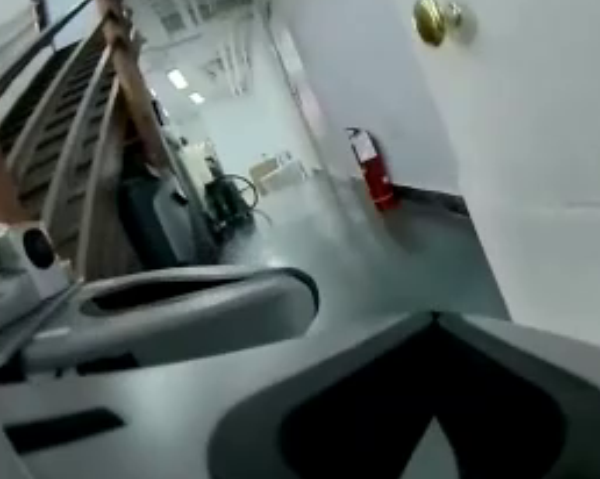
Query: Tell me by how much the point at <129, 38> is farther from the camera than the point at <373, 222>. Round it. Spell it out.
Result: Ninety centimetres.
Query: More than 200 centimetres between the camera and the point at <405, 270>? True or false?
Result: False.
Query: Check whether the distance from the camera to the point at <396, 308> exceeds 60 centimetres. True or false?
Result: True.
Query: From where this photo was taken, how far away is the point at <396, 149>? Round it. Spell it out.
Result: One hundred seventy centimetres.
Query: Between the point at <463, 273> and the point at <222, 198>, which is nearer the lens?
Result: The point at <463, 273>.
